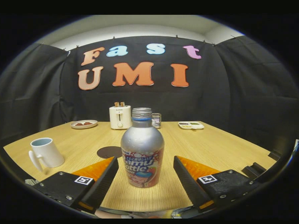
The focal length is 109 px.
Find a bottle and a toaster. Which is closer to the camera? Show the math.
Bottle: pixel (142, 148), depth ~ 15.1 cm
Toaster: pixel (120, 116), depth ~ 61.0 cm
Comparison: 15.1 < 61.0
Answer: bottle
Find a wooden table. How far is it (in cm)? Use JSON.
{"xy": [219, 146], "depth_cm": 35.5}
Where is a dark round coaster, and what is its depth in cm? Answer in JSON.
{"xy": [109, 151], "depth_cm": 37.0}
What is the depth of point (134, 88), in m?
0.848
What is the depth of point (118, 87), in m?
0.851
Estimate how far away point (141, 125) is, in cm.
15.9
